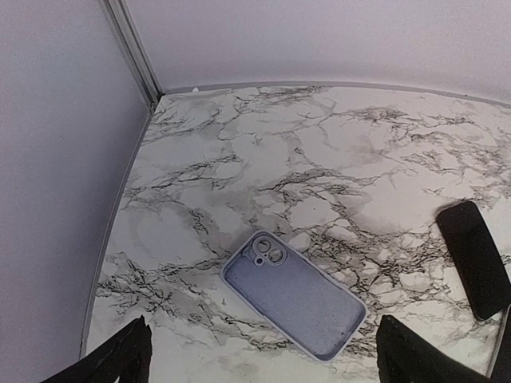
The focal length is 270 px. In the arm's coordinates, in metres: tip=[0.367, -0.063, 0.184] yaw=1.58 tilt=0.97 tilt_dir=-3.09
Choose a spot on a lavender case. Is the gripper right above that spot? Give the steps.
Lavender case: pixel (304, 302)
Where the gripper would land: (276, 340)
Error right in the image ≈ 0.030 m
Error up in the image ≈ 0.038 m
Image right, in the arm's axes = (cos(yaw), sin(yaw)) = (cos(1.58), sin(1.58)) = (-0.009, 1.000)
Image up, in the arm's axes = (-sin(yaw), cos(yaw)) = (-1.000, -0.009)
Move = error right · image right + error up · image up = 0.030 · (-0.009, 1.000) + 0.038 · (-1.000, -0.009) = (-0.038, 0.030) m
Target = tip + move = (0.367, -0.063) + (-0.038, 0.030) = (0.329, -0.033) m
Distance to move = √((-0.038)² + 0.030²) = 0.048 m
Lined up (within 0.02 m)? 0.048 ≥ 0.02, so no
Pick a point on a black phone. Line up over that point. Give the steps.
Black phone: pixel (471, 245)
Where the gripper would land: (276, 340)
Error right in the image ≈ 0.245 m
Error up in the image ≈ 0.077 m
Image right, in the arm's axes = (cos(yaw), sin(yaw)) = (cos(1.58), sin(1.58)) = (-0.009, 1.000)
Image up, in the arm's axes = (-sin(yaw), cos(yaw)) = (-1.000, -0.009)
Move = error right · image right + error up · image up = 0.245 · (-0.009, 1.000) + 0.077 · (-1.000, -0.009) = (-0.079, 0.244) m
Target = tip + move = (0.367, -0.063) + (-0.079, 0.244) = (0.288, 0.181) m
Distance to move = √((-0.079)² + 0.244²) = 0.256 m
Lined up to begin with (within 0.02 m)? 0.256 ≥ 0.02, so no
